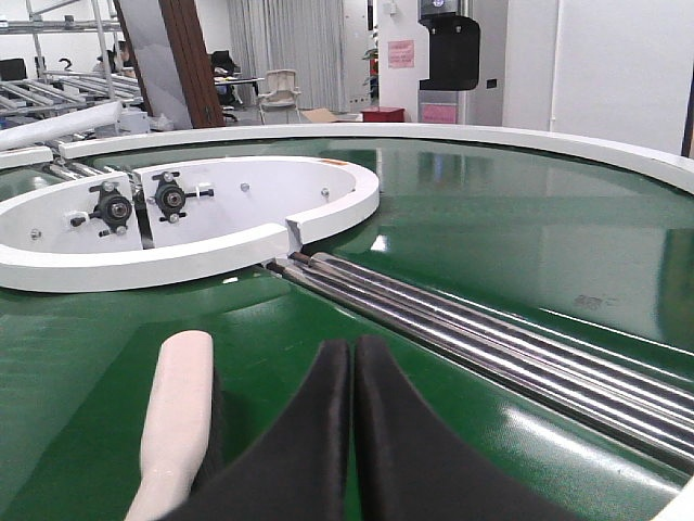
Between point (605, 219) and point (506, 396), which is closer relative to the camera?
point (506, 396)

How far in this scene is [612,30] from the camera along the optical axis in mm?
3119

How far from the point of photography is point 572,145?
117.6 cm

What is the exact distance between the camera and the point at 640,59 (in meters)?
3.07

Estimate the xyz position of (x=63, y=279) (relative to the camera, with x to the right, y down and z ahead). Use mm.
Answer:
(-320, 40, 607)

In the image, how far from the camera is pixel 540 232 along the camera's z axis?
2.413 ft

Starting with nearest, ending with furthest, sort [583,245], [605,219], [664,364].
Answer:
[664,364]
[583,245]
[605,219]

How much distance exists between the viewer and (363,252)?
704mm

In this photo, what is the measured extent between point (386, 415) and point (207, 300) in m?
0.53

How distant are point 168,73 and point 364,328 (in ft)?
6.15

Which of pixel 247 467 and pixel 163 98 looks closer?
pixel 247 467

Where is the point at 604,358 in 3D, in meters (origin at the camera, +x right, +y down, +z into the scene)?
(0.211, 0.095, 0.448)

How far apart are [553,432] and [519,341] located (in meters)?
0.12

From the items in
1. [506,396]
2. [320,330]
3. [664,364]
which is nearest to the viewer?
[506,396]

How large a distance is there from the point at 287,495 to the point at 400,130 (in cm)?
153.7

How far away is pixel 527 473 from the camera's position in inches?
13.18

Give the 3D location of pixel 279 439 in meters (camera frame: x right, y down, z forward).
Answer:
(-0.011, 0.030, 0.083)

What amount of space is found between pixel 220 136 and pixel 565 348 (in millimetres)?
1392

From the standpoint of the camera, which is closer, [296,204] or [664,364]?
[664,364]

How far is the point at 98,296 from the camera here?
23.82 inches

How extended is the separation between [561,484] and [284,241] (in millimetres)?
438

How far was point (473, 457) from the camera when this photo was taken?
78mm

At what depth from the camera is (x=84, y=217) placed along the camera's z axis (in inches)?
39.12
